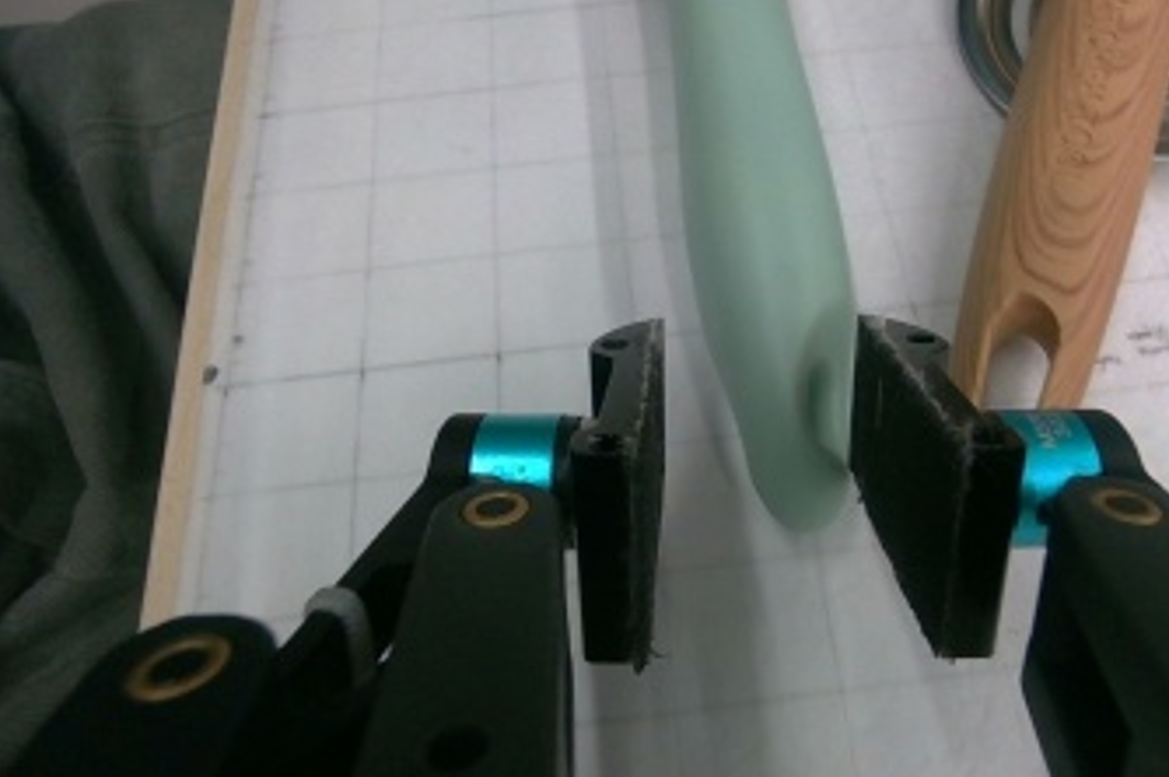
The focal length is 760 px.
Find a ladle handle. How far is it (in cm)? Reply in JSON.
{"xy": [1076, 152], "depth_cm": 11.8}
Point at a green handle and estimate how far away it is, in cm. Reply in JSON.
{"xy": [768, 243], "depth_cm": 9.9}
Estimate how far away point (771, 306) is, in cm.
9.7
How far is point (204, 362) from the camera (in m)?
0.131
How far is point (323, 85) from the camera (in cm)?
15.5
